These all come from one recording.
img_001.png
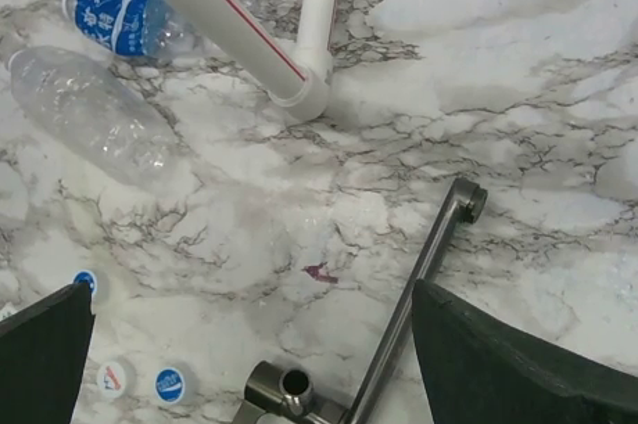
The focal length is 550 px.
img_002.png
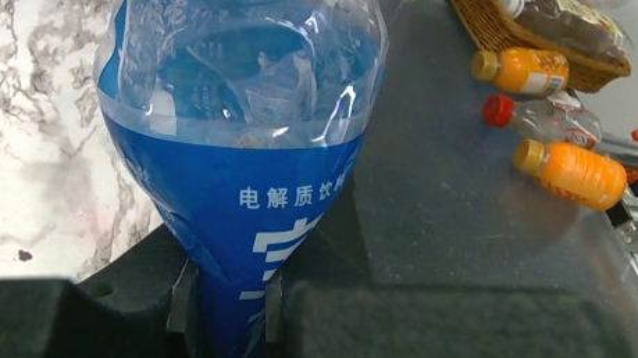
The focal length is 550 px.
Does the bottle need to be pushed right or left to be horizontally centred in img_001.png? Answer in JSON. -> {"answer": "right"}
